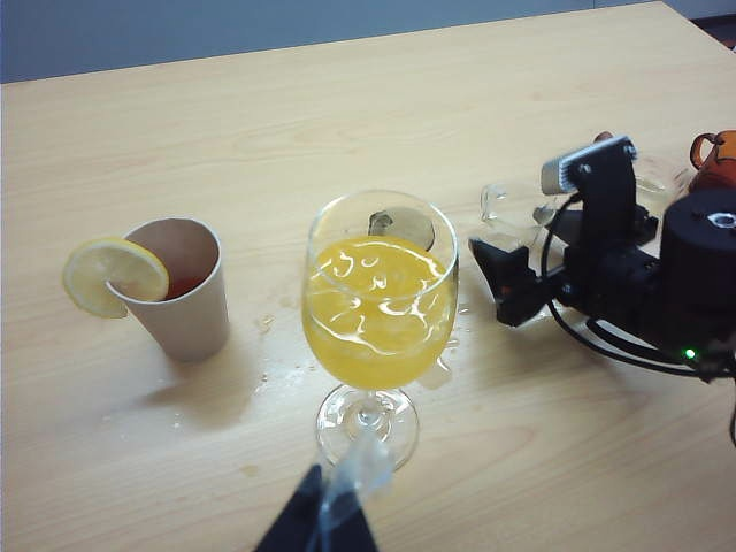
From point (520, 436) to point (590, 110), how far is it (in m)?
0.441

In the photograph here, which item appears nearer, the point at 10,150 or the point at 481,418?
the point at 481,418

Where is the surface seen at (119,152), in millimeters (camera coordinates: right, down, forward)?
(-272, -131, 552)

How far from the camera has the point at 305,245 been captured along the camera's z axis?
0.483 meters

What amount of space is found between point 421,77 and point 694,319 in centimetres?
47.7

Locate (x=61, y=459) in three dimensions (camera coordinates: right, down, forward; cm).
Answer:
(-21.4, 12.3, 35.4)

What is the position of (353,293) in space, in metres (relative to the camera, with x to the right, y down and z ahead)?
(-0.011, 0.007, 0.233)

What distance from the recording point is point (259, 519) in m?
0.337

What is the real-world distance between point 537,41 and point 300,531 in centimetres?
79.4

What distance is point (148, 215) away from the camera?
497 mm

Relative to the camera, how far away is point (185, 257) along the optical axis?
0.390 metres

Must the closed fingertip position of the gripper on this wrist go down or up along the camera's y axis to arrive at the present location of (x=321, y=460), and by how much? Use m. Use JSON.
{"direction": "down", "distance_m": 0.089}

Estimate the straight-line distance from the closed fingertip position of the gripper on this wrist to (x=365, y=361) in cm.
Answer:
14.2

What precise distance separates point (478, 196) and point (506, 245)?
0.070 meters

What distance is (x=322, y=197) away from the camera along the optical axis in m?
0.525

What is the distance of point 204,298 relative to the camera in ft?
1.130

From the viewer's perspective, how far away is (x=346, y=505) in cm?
8.4

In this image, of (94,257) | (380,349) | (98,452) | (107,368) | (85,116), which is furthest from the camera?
(85,116)

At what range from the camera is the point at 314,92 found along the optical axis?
2.092 feet

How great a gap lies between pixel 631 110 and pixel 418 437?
50.6 cm

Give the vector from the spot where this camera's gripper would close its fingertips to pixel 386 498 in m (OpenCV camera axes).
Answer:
(0.015, 0.109, 0.254)

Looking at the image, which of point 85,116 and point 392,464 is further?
point 85,116

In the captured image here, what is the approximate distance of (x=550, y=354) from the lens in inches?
16.66

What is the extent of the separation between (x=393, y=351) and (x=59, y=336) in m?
0.312

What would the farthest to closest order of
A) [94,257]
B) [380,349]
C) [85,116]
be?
[85,116] > [94,257] > [380,349]

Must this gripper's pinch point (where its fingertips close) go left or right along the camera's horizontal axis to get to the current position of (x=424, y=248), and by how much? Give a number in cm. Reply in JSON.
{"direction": "right", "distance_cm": 3.3}

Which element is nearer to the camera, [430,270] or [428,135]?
[430,270]
